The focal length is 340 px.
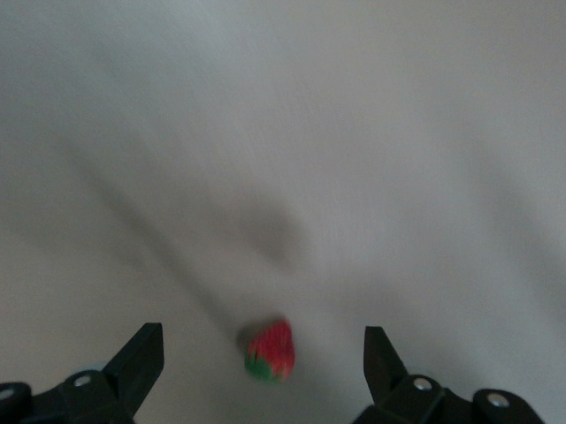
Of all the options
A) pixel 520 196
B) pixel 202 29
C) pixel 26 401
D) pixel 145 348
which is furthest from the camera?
pixel 520 196

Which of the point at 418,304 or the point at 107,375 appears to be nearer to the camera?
the point at 107,375

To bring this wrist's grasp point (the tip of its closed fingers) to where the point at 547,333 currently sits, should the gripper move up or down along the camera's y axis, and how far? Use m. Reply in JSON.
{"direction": "down", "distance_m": 0.023}

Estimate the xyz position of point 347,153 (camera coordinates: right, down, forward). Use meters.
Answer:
(0.038, -0.039, 0.214)

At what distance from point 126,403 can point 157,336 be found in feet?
0.10

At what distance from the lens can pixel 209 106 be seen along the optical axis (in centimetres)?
20.3

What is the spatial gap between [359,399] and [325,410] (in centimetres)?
2.6

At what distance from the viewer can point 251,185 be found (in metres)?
0.21

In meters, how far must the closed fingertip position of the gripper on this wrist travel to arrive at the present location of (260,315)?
0.06

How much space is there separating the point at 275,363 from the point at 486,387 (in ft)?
0.53

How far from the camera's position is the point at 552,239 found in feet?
0.77

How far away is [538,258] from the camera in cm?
23.6

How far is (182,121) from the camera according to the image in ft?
0.67

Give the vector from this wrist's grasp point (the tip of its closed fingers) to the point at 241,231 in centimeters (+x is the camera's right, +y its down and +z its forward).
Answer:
(-1.7, -5.2, 5.2)

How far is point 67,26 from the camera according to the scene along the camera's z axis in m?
0.19

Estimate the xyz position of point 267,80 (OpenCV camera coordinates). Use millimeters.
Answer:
(-11, -80, 203)

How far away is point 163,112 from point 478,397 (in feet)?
0.66

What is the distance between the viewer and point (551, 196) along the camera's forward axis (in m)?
0.23

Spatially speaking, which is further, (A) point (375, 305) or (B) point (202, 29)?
(A) point (375, 305)

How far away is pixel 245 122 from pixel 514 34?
174 mm

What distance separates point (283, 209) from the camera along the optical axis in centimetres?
21.6

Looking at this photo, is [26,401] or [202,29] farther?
[202,29]

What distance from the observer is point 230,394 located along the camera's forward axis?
0.23m

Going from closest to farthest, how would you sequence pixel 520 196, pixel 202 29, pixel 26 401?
pixel 26 401 → pixel 202 29 → pixel 520 196

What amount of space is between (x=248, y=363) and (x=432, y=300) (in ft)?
0.43

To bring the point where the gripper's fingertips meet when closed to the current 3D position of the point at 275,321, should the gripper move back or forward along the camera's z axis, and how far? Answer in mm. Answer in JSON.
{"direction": "forward", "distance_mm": 63}

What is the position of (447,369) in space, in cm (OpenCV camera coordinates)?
(11.7, 11.1, 24.5)
